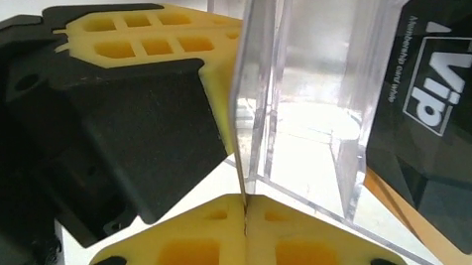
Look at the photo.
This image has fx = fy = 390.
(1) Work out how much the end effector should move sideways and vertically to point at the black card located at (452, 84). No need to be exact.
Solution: 6 cm right and 2 cm up to line up with the black card located at (452, 84).
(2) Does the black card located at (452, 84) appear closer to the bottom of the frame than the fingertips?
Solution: No.
